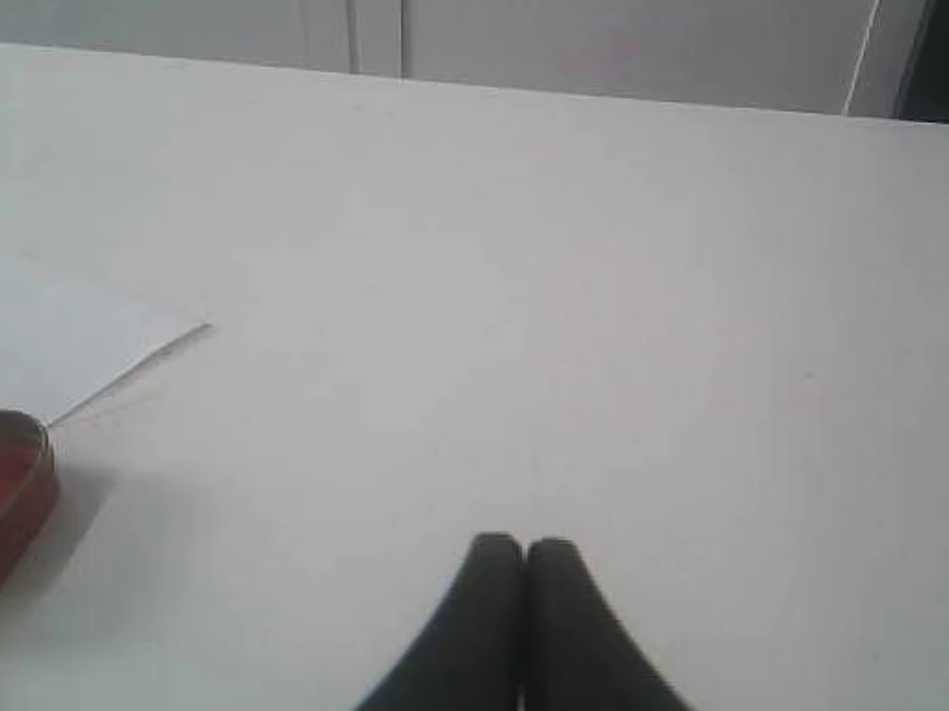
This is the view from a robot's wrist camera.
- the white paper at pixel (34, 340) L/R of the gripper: Left.
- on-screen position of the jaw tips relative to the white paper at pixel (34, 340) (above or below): Below.
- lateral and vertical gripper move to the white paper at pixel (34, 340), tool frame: 22.9cm to the left / 7.5cm down.
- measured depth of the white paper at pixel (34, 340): 43.8cm.
